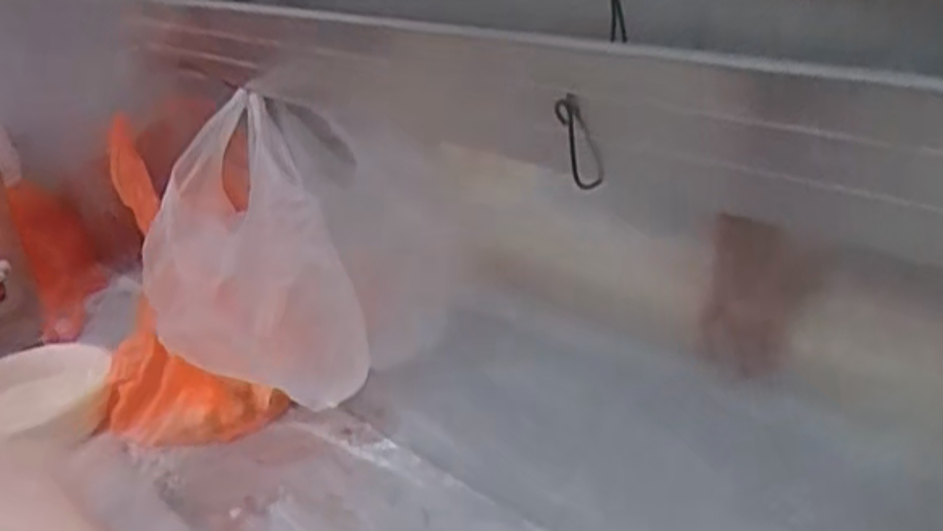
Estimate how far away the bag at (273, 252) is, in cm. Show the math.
Endpoints: (256, 92), (256, 383)
Real span: about 26.3 cm
Span in pixels = 383 - 92 = 291 px
Focal length: about 910 px
Distance = focal length * real span / span in pixels = 910 * 26.3 / 291 = 82.2 cm
